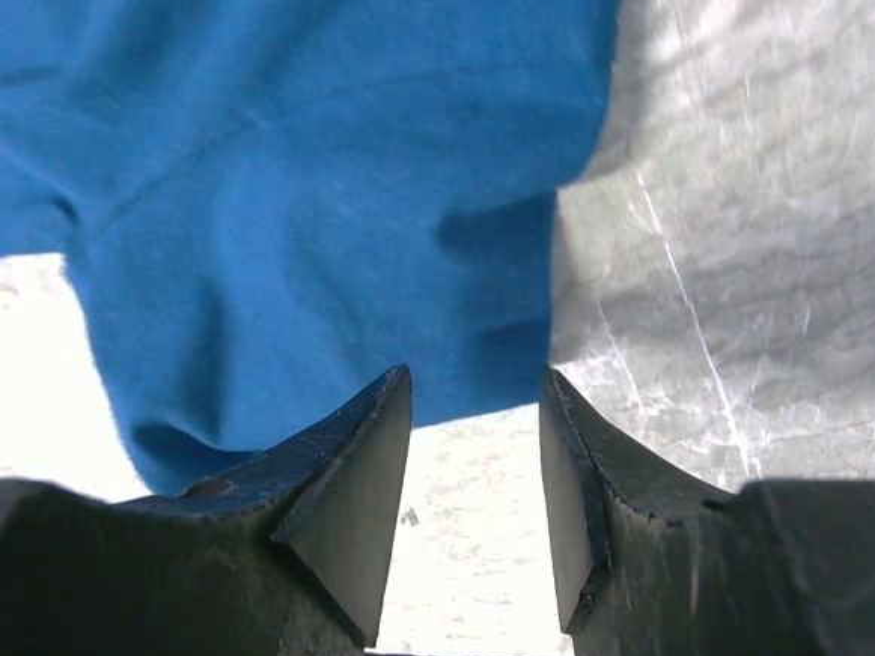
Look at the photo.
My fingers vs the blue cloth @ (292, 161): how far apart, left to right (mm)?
I need to move sideways to line up with the blue cloth, and the move is 51 millimetres to the left.
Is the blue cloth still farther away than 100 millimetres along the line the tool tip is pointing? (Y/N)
N
